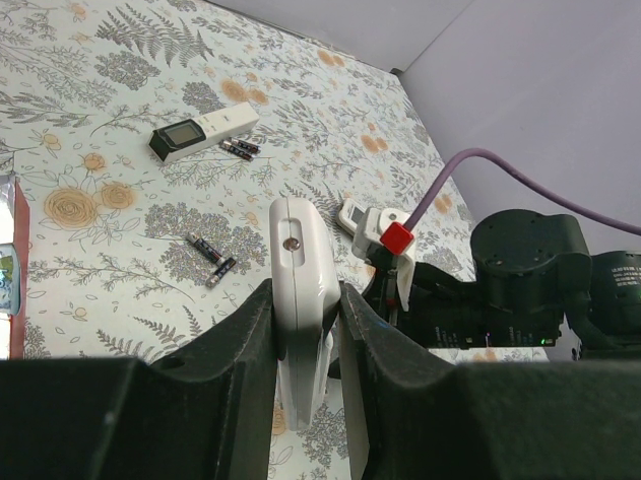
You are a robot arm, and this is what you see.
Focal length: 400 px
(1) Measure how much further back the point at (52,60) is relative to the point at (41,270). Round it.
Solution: 9 centimetres
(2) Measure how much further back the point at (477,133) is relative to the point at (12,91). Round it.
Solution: 52 centimetres
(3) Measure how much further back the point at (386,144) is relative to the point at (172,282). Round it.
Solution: 39 centimetres
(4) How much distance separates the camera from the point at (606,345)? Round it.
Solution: 27 centimetres
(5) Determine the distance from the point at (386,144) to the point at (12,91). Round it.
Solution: 56 centimetres
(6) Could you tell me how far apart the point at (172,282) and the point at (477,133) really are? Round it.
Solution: 75 centimetres
